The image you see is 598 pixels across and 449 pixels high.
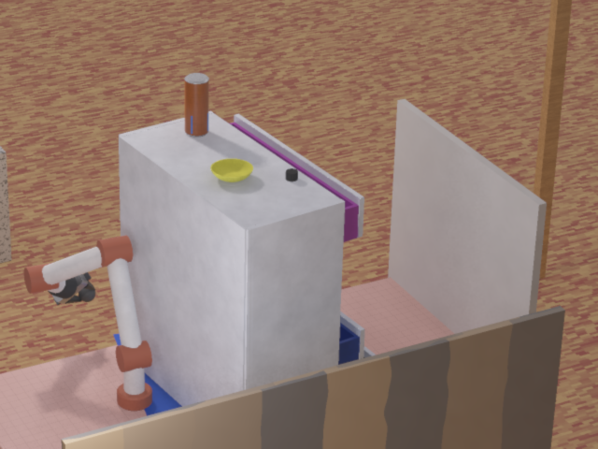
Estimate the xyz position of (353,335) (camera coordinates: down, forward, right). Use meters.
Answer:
(0.242, 4.217, 0.119)

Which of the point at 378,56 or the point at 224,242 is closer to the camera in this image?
the point at 224,242

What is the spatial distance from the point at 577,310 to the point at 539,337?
1966 millimetres

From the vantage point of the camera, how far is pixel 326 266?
13.244 feet

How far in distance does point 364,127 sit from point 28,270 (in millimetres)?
3131

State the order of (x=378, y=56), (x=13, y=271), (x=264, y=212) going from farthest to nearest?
(x=378, y=56), (x=13, y=271), (x=264, y=212)

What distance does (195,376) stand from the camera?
166.14 inches

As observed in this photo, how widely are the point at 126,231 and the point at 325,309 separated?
20.86 inches

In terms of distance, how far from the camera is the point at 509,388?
422.4 centimetres

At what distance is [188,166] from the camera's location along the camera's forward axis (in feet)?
13.504

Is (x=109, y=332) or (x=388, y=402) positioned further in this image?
(x=109, y=332)

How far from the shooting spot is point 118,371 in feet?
14.544

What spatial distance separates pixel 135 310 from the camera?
438.8 centimetres

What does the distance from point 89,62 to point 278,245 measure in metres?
3.981

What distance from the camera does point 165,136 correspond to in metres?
4.248

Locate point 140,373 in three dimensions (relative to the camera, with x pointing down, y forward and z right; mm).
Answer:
(330, 4267, -350)

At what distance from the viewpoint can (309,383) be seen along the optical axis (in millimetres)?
3938
